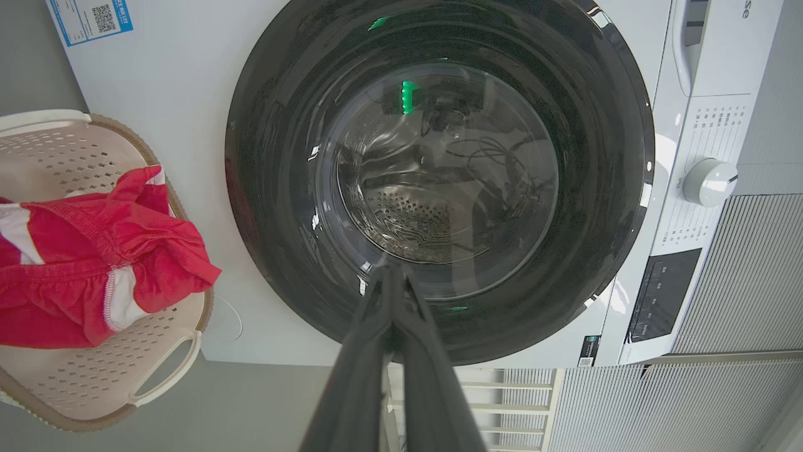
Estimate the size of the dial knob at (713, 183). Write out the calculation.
True size ≈ 5.0 cm
Opposite edges: (686, 175), (733, 190)
Size in the image = √((733 − 686)² + (190 − 175)²) = 49 px
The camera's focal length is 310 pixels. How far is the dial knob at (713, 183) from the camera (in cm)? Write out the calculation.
Distance = focal length × true size ÷ size in the image = 310 × 5.0 ÷ 49 = 31.6 cm
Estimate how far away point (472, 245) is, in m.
0.40
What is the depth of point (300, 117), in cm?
31.7
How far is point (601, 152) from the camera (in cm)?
29.3
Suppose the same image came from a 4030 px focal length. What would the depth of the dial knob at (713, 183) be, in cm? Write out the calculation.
Distance = focal length × true size ÷ size in the image = 4030 × 5.0 ÷ 49 = 411.2 cm
